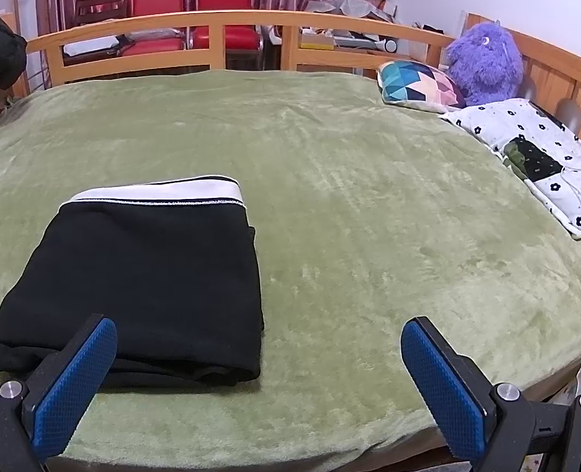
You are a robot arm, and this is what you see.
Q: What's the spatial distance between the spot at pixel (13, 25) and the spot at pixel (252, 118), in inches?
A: approx 43.5 inches
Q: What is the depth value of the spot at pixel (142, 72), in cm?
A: The spot at pixel (142, 72) sits about 110.1 centimetres away.
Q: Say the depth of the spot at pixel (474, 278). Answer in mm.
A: Estimated at 463 millimetres.
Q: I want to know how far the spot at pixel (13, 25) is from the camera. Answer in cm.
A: About 79.3 centimetres from the camera.
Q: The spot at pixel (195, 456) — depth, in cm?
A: The spot at pixel (195, 456) sits about 26.8 centimetres away.
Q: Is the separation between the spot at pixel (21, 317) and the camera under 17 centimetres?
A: No
